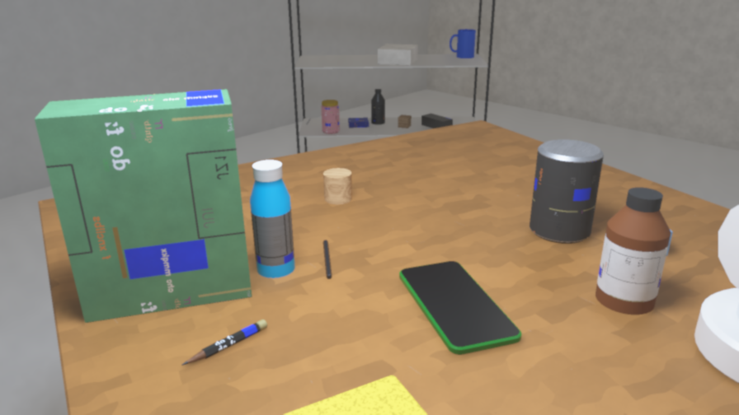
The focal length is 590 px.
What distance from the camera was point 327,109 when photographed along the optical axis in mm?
2489

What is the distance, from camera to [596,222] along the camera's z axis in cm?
76.1

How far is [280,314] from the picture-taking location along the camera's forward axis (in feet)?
1.901

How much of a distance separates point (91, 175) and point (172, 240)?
9.3cm

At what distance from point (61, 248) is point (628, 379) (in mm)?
633

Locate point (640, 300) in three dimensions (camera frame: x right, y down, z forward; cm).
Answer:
(26.0, 9.0, 56.5)

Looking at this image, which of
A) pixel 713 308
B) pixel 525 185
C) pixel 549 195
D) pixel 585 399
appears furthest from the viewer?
pixel 525 185

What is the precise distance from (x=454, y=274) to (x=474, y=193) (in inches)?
9.79

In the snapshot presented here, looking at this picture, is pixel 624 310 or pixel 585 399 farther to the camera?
pixel 624 310

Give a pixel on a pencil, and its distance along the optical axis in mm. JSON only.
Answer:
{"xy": [228, 341], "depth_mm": 528}

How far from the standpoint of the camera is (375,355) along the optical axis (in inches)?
20.47

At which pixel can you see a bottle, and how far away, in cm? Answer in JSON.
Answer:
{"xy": [633, 254], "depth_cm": 54.8}

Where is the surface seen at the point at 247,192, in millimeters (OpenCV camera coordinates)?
(-179, -22, 866)

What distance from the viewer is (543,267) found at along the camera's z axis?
2.159ft

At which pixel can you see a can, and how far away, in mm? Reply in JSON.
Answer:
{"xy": [565, 190], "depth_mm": 678}

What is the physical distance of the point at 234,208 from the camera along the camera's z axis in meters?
0.564

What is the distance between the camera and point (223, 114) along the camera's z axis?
526 mm

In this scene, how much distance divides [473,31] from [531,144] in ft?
5.230

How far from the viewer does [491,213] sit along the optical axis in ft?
2.590

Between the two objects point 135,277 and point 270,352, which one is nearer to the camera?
point 270,352
